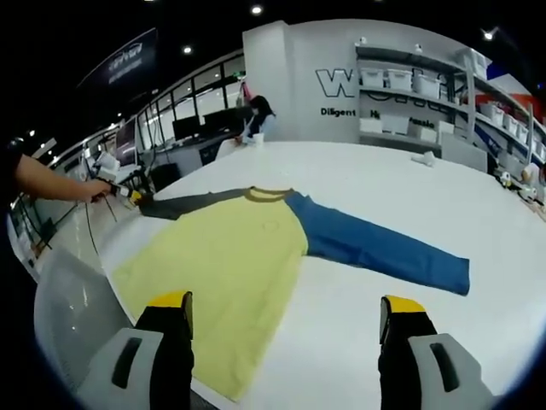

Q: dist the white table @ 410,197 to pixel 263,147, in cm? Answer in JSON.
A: {"result_cm": 88.1}
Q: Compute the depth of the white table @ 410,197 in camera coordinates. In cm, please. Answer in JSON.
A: {"result_cm": 40.6}
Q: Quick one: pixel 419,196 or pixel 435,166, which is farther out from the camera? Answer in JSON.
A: {"result": "pixel 435,166"}
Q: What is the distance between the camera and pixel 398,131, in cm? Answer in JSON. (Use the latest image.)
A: {"result_cm": 175.9}
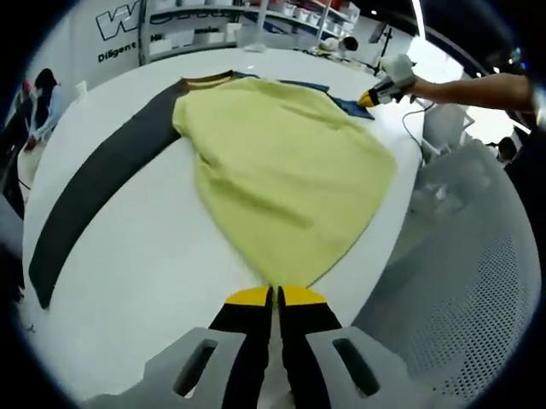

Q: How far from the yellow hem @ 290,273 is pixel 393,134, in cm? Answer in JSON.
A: {"result_cm": 41.5}
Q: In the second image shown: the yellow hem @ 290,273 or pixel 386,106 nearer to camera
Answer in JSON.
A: {"result": "yellow hem @ 290,273"}
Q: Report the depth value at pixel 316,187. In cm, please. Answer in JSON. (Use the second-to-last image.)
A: {"result_cm": 49.4}
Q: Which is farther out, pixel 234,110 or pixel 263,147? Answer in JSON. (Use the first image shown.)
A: {"result": "pixel 234,110"}
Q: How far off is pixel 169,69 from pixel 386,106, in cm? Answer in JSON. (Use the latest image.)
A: {"result_cm": 82.1}
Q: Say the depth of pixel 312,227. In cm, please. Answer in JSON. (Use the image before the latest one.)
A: {"result_cm": 33.7}
